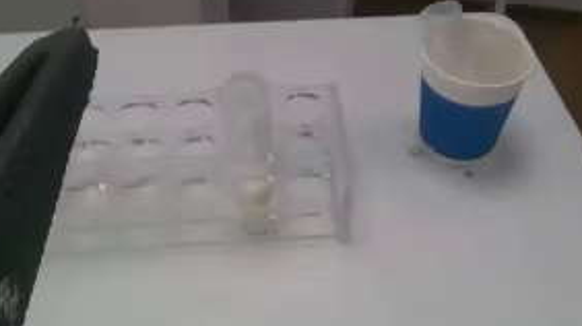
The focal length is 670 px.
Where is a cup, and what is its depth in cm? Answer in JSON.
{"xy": [477, 56], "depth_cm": 47.0}
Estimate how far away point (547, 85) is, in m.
0.574
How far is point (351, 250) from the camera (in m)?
0.450
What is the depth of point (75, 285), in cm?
42.7
